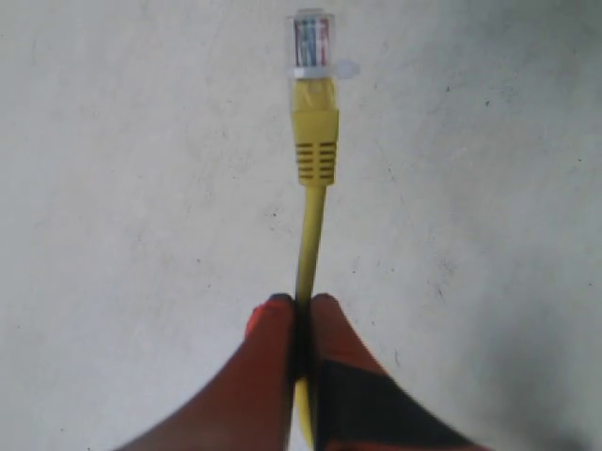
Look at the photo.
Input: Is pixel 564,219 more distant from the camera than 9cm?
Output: Yes
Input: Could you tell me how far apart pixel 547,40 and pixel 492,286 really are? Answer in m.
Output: Roughly 0.112m
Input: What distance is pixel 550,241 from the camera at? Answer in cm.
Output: Roughly 20.9cm
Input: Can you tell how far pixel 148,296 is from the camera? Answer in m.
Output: Roughly 0.249m
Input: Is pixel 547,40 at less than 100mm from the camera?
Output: No
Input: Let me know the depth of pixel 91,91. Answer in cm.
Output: Roughly 25.3cm
